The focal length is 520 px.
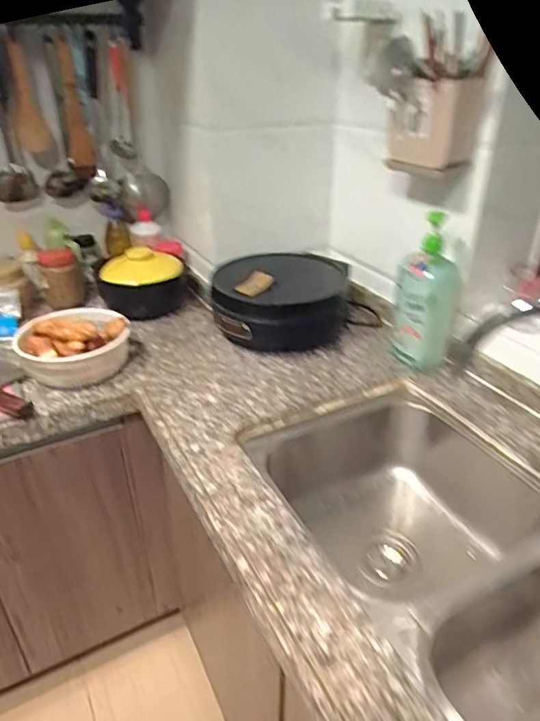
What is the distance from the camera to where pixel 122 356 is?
1028mm

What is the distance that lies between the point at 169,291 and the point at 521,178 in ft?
2.720

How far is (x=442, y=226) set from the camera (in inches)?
37.10

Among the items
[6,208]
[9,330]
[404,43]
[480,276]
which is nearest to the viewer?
[404,43]

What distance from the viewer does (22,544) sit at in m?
1.021

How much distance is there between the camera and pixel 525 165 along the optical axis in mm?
944

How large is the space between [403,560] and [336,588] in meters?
0.352

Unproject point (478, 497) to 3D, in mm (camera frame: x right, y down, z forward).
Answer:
(518, 341, 1292)

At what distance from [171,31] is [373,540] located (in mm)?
1158

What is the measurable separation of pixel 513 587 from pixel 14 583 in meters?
0.931

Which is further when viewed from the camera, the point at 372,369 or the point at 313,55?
the point at 313,55

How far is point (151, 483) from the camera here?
1.089 metres

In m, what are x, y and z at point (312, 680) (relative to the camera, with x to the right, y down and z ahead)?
(0.042, 0.317, 0.514)

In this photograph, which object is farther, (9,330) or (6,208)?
(6,208)

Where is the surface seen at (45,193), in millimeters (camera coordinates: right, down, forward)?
(-569, -423, 1315)

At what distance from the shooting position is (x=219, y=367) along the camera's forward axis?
1054 mm

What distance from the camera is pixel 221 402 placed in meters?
0.949

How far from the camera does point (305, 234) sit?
1.720m

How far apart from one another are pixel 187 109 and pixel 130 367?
2.148ft

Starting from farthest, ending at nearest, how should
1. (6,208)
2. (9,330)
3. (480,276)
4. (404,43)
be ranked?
1. (6,208)
2. (9,330)
3. (480,276)
4. (404,43)

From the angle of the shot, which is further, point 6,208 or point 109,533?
point 6,208

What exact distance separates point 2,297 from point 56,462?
459 millimetres

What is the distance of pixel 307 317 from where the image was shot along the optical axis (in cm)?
105.8
